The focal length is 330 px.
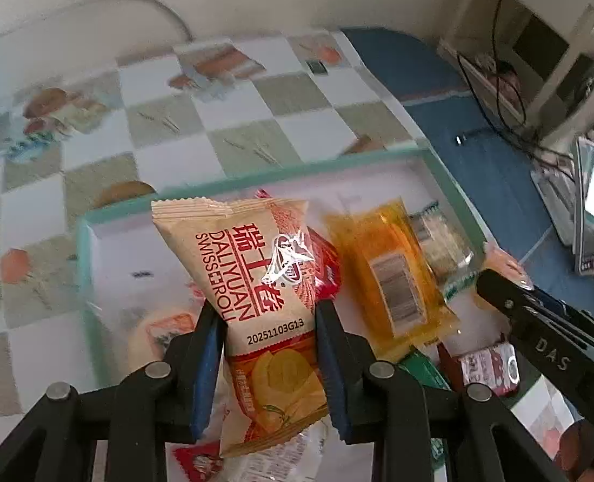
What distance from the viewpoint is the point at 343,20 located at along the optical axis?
408 millimetres

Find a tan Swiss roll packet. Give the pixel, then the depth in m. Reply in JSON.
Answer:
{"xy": [250, 262], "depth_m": 0.112}

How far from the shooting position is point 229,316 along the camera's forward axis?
103mm

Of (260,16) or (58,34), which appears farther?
(260,16)

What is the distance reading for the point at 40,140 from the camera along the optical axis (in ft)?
0.769

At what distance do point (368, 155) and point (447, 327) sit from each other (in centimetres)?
14.8

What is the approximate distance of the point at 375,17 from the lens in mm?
422

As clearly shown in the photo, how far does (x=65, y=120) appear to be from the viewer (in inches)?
9.84

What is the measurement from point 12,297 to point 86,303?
84 millimetres

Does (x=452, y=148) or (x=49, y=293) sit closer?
(x=49, y=293)

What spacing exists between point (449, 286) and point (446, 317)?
0.040m

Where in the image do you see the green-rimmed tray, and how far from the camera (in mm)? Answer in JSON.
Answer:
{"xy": [267, 178], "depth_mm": 235}

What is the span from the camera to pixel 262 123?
0.292m

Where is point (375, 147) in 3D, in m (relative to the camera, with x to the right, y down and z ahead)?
(0.077, -0.089, 0.305)

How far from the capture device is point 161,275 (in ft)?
0.589

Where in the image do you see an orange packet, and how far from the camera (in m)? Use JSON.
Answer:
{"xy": [391, 278], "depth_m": 0.199}

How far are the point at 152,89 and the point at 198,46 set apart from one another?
85 millimetres

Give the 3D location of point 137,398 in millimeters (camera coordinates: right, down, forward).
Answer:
(-35, 36, 63)

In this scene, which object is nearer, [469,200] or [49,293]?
[49,293]

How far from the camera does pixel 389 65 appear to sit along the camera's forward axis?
391 millimetres
